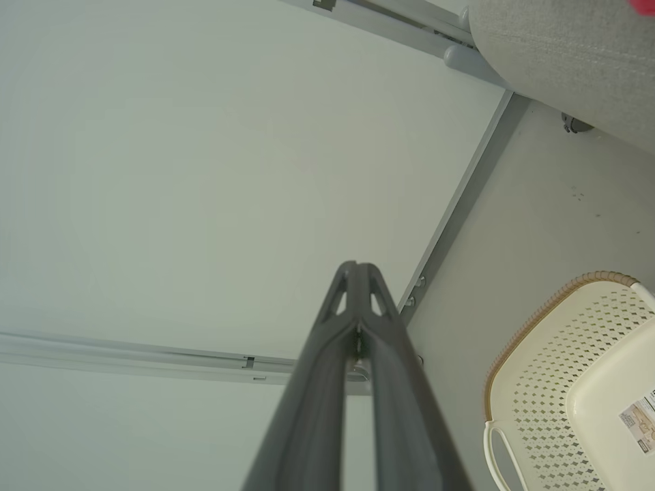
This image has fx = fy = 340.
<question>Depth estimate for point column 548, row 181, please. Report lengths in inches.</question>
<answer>24.4 in.</answer>
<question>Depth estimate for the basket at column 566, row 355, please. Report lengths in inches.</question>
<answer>18.0 in.</answer>
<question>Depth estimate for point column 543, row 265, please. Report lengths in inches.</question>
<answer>23.8 in.</answer>
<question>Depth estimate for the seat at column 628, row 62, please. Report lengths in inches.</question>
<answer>7.3 in.</answer>
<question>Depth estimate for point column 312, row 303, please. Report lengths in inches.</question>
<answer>38.7 in.</answer>
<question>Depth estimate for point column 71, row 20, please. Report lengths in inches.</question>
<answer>23.0 in.</answer>
